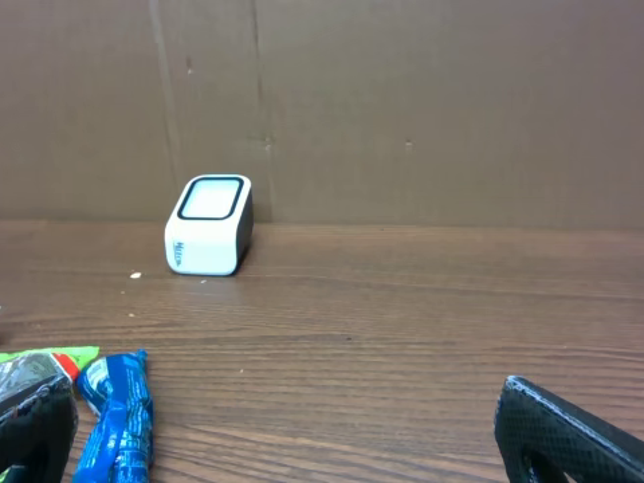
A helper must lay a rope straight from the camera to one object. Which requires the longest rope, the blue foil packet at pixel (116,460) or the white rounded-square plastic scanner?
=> the white rounded-square plastic scanner
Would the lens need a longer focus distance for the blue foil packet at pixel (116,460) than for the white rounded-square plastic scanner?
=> no
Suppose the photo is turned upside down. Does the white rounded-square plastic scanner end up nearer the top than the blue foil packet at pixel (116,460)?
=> no
